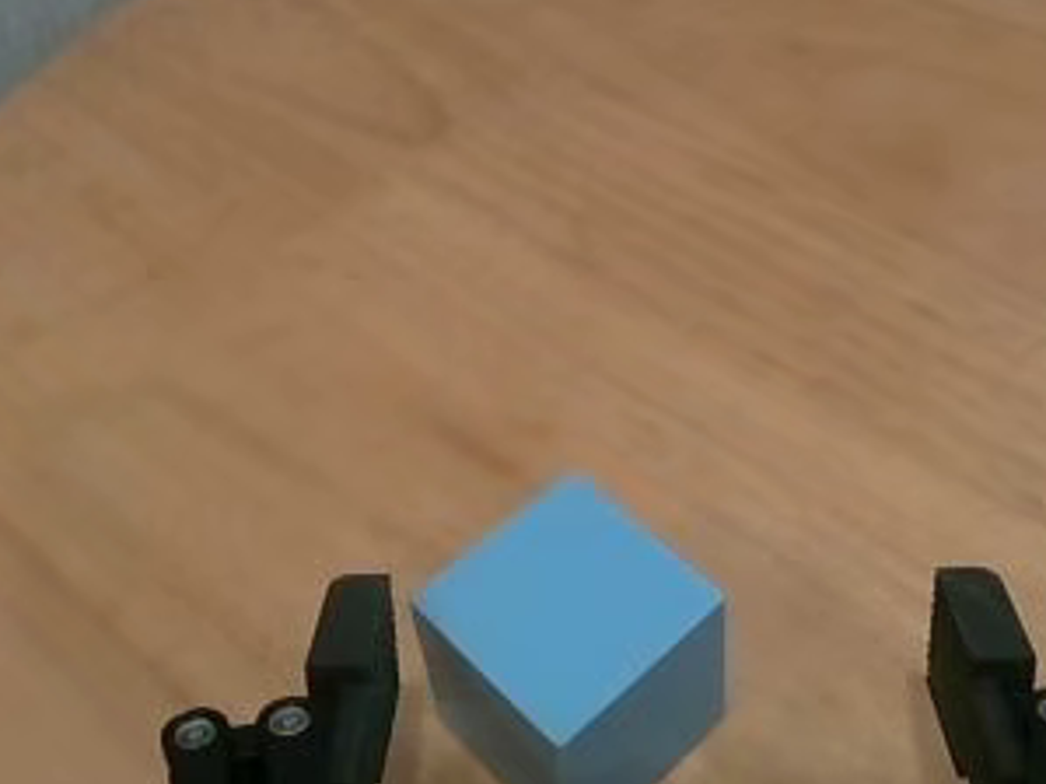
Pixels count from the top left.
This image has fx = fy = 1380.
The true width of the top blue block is 2.8 centimetres.
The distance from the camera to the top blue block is 17.8 centimetres.
